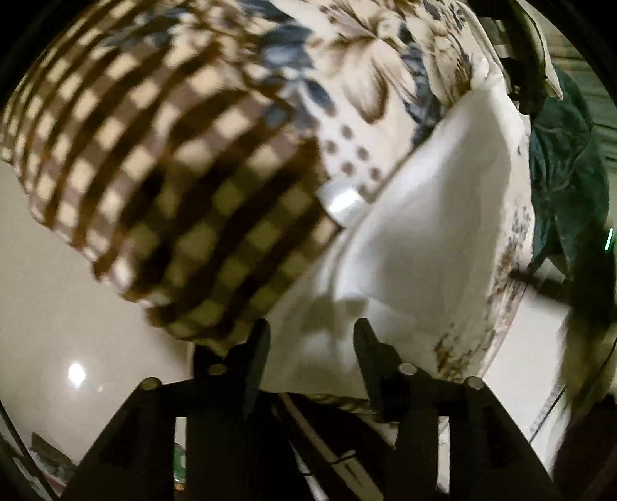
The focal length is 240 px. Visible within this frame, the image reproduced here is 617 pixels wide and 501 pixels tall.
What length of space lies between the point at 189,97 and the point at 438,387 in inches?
7.62

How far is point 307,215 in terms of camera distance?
169mm

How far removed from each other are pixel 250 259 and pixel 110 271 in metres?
0.112

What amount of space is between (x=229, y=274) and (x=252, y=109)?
0.370 ft

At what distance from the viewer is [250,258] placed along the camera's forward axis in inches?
6.25

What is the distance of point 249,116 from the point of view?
0.129 metres

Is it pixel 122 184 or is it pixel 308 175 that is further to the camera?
pixel 308 175

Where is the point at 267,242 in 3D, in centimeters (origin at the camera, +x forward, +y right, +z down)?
(16.1, -2.9, -1.5)

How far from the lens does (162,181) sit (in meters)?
0.119

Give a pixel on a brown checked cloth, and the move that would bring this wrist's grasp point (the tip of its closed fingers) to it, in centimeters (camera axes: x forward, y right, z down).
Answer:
[162,185], offset (-1.1, -9.0, -8.3)

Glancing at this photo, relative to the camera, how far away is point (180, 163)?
0.392ft

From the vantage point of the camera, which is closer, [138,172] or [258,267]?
[138,172]

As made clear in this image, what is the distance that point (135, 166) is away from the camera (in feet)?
0.361

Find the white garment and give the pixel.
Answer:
(432, 239)

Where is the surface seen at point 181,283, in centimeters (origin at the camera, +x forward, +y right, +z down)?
(14.3, -8.6, 1.3)

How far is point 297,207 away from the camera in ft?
0.537

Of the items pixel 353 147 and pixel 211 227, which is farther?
pixel 353 147

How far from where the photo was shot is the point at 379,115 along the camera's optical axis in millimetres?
172

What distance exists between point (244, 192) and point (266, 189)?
15 millimetres

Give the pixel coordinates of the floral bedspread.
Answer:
(366, 58)
